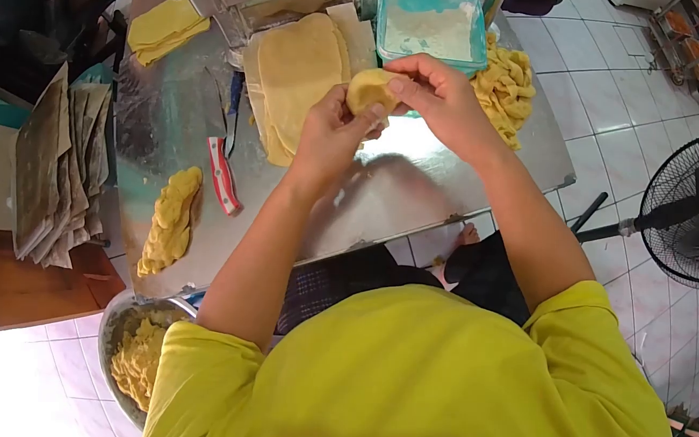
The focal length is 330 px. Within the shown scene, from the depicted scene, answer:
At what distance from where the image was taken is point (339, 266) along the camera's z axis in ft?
1.689

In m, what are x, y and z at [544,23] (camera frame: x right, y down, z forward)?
(0.868, -0.887, 1.110)

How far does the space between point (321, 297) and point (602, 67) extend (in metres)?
1.614

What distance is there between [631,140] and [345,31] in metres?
1.447

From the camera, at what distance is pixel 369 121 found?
0.312 metres

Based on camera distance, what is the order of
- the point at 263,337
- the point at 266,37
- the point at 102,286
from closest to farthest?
the point at 263,337, the point at 266,37, the point at 102,286

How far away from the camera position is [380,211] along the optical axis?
1.416ft

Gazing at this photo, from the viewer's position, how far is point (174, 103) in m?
0.451

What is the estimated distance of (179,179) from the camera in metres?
0.408

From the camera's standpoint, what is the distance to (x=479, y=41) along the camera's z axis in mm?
364

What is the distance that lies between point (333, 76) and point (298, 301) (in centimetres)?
33.7

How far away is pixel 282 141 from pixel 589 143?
1280mm

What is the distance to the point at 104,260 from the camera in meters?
1.031

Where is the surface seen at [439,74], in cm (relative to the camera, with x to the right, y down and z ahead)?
(7.9, -13.0, 27.0)

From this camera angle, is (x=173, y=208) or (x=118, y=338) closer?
(x=173, y=208)

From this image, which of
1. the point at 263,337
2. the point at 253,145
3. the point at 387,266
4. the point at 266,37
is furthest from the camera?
the point at 387,266

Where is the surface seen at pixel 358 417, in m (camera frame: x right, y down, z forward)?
(0.004, 0.123, 0.178)

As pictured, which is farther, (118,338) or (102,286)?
(102,286)

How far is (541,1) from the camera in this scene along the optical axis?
0.655 metres

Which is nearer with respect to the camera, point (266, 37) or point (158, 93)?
point (266, 37)

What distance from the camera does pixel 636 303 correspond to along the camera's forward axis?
0.988 metres

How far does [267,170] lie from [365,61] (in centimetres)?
19.6

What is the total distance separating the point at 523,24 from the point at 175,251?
152.0cm
